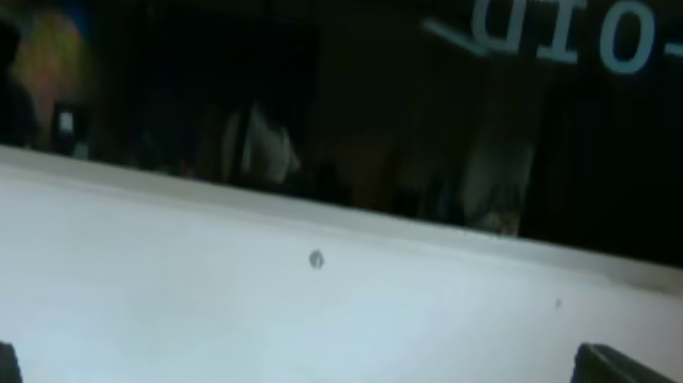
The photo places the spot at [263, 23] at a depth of 0.699 m.
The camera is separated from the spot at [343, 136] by 0.704 m.
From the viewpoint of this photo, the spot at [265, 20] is 0.699 m away.
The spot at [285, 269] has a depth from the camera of 0.675 m.
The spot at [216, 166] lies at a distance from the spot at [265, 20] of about 0.193 m.
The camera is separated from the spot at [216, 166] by 0.696 m.
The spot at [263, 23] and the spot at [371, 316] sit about 0.377 m from each other.
